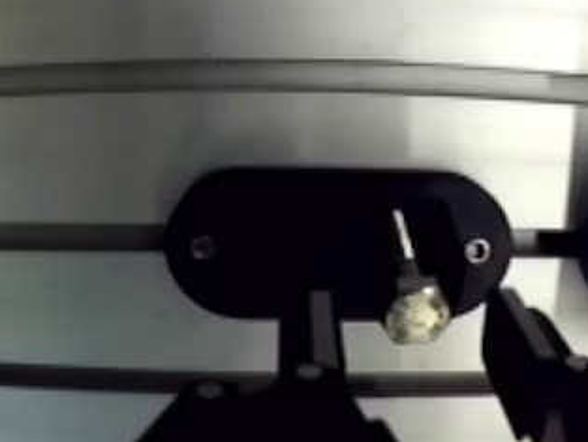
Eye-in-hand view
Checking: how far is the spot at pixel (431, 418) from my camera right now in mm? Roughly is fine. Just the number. 239
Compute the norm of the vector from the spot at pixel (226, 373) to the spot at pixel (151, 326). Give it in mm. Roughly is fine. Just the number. 29
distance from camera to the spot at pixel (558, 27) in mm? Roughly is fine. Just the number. 205
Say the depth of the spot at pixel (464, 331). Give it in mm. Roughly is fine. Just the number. 230
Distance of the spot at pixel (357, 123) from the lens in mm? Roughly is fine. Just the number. 212
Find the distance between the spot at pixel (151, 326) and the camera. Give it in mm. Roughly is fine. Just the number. 228
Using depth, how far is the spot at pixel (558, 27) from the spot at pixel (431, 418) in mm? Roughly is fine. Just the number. 136
